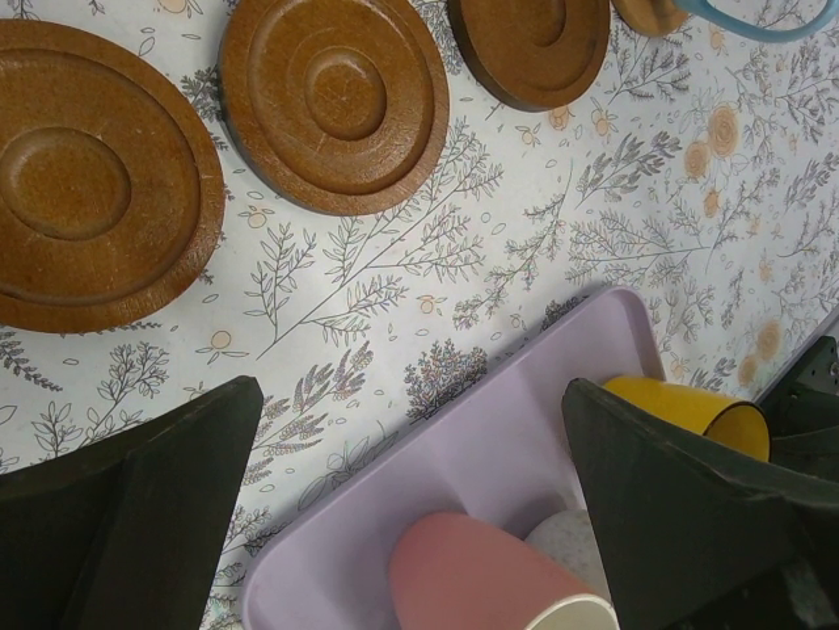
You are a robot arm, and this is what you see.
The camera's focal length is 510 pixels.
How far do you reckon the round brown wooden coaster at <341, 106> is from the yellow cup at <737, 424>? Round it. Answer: around 29 centimetres
